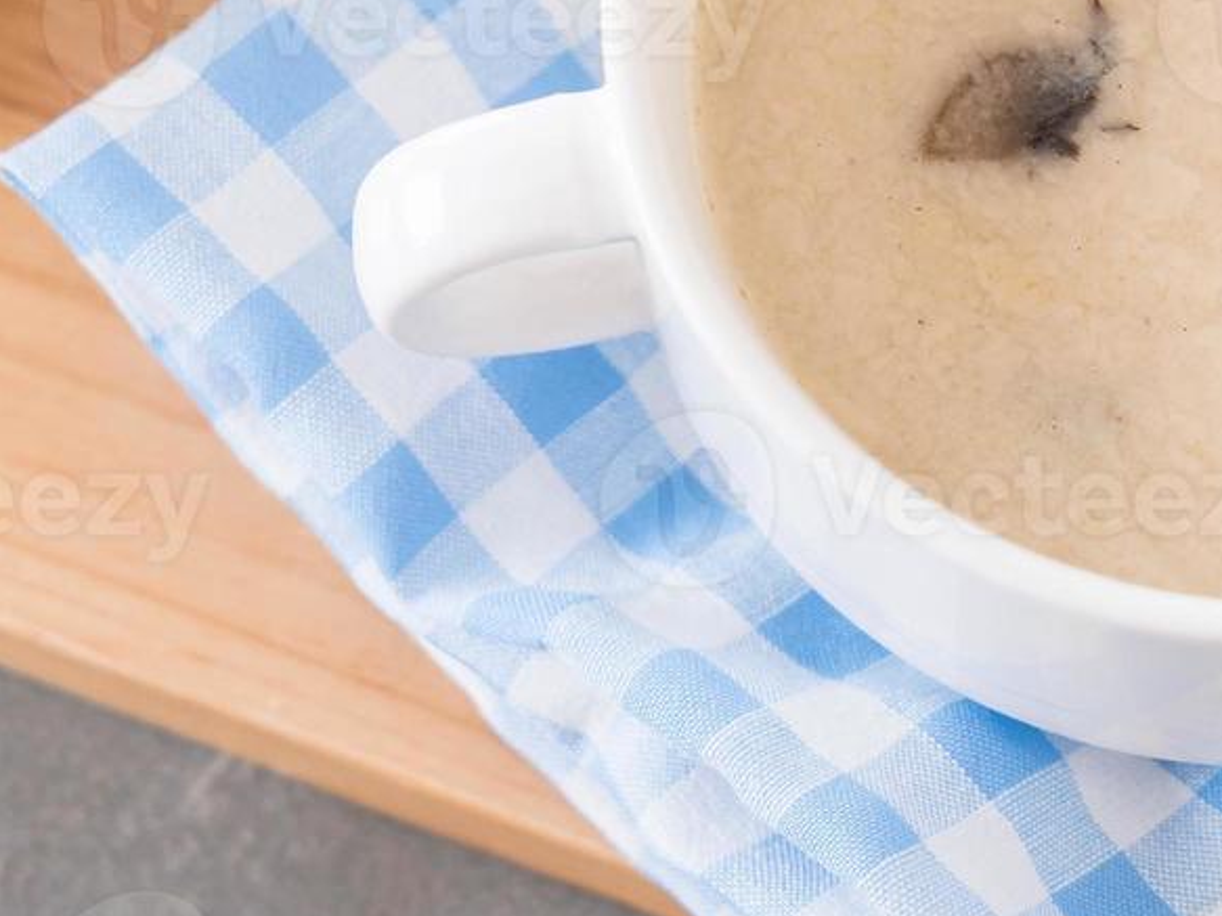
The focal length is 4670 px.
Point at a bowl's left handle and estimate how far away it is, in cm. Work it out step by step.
Pixel: (502, 233)
Endpoints: (355, 271), (625, 202)
Size in the image = √((625 - 355)² + (271 - 202)²) = 279 px
Actual size ≈ 2.4 cm
Distance from the camera = focal length · actual size / size in the image = 4670 · 2.4 / 279 = 40.2 cm
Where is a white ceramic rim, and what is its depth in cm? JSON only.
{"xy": [1158, 606], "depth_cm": 38.8}
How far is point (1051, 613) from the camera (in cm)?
39.2
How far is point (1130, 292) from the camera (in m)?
0.418
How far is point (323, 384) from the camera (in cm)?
46.1
